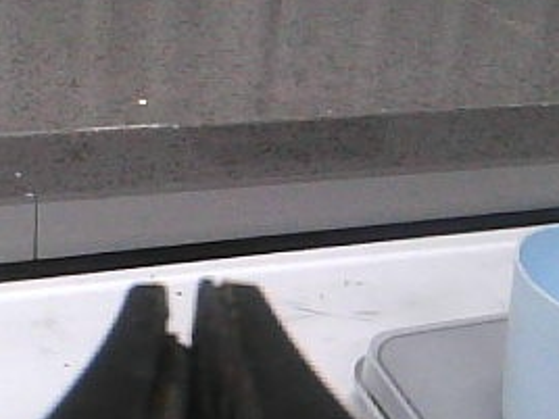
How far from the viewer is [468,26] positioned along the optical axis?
2.522ft

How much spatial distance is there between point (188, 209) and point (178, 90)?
72mm

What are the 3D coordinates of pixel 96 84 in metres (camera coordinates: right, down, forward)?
(-0.110, -0.075, 0.608)

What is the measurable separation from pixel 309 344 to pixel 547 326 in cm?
17.9

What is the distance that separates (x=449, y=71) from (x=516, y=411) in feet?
0.948

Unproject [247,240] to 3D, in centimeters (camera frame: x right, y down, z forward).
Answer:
(-2.0, 2.0, 64.5)

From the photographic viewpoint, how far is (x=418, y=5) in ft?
2.636

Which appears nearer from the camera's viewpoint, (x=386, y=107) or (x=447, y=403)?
(x=447, y=403)

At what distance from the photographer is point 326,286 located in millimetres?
620

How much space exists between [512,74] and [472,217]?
0.326 feet

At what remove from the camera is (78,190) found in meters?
0.572

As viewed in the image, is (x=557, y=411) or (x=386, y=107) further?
(x=386, y=107)

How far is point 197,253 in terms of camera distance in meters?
0.636

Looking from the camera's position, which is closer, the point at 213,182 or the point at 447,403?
the point at 447,403

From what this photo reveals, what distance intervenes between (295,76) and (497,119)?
0.420 feet

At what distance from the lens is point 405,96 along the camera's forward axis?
637 mm

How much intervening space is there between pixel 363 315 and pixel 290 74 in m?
0.161

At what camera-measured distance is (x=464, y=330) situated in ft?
1.740

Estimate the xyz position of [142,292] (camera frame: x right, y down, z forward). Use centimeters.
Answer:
(-1.7, 1.0, 12.8)

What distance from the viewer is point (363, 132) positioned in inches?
24.28

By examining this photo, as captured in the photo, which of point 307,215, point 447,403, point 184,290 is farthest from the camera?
point 307,215

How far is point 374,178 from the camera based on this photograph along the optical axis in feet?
2.112

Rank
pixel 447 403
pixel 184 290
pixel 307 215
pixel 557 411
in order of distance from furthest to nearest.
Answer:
pixel 307 215, pixel 184 290, pixel 447 403, pixel 557 411
